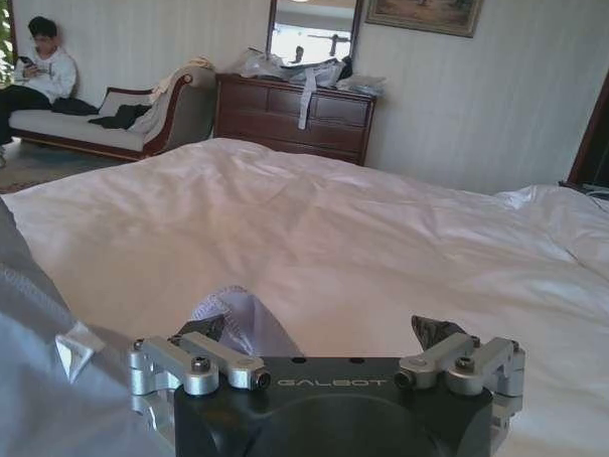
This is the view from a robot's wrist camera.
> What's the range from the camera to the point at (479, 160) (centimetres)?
Roughly 319.1 centimetres from the viewpoint.
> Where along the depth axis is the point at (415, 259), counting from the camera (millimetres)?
I'd estimate 657 millimetres.
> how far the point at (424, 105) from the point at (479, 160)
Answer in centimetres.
63.5 centimetres or so.
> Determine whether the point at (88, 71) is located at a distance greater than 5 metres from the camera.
No
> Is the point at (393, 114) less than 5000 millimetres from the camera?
Yes
